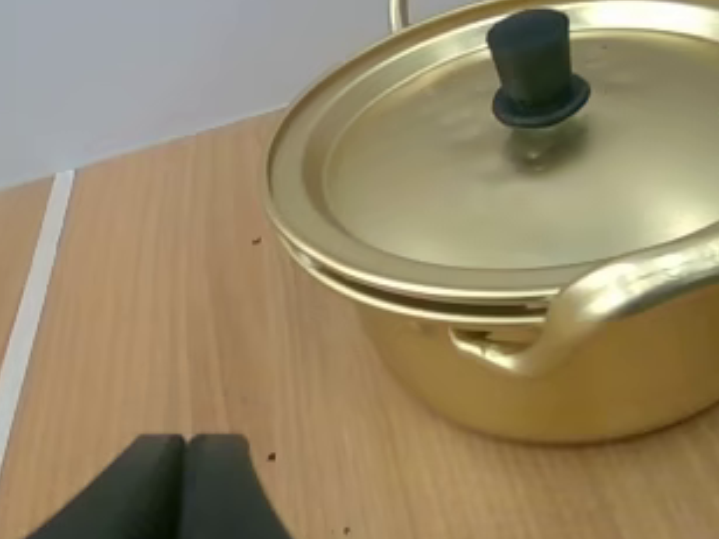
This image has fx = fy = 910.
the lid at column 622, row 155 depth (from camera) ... 0.240 m.
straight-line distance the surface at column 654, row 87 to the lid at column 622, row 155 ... 0.035 m.
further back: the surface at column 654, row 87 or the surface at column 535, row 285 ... The surface at column 654, row 87.
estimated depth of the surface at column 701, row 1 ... 0.295 m.
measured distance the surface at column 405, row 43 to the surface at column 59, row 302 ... 0.182 m.
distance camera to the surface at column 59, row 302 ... 0.382 m.
